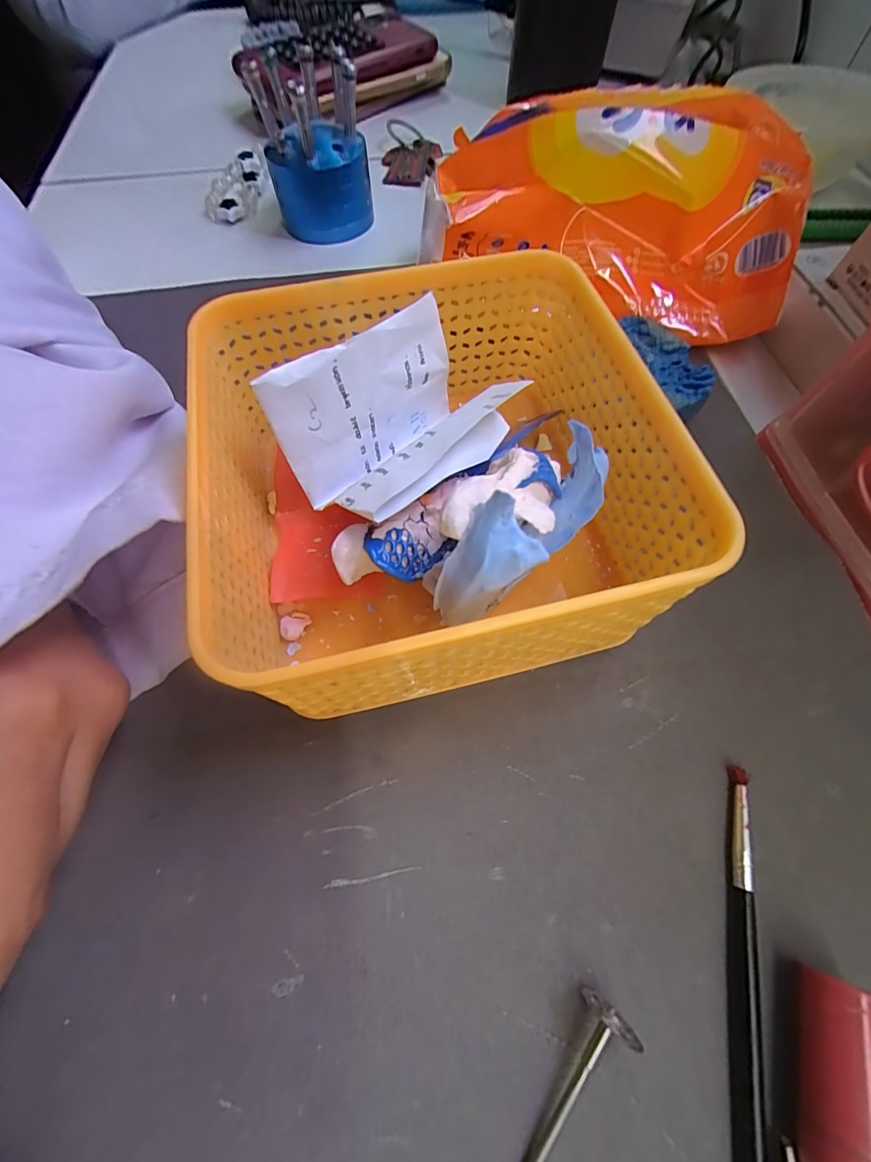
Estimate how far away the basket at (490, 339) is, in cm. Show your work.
Edge pixels: (186, 513), (742, 517)
Actual span: about 18.5 cm
Span in pixels = sqrt((742 - 186)^2 + (517 - 513)^2) = 556 px
Focal length: about 420 px
Distance from the camera = focal length * actual span / span in pixels = 420 * 18.5 / 556 = 14.0 cm
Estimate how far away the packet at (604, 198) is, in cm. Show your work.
Edge pixels: (436, 191), (811, 191)
Actual span: about 17.2 cm
Span in pixels = 811 - 436 = 375 px
Distance from the camera = focal length * actual span / span in pixels = 420 * 17.2 / 375 = 19.3 cm
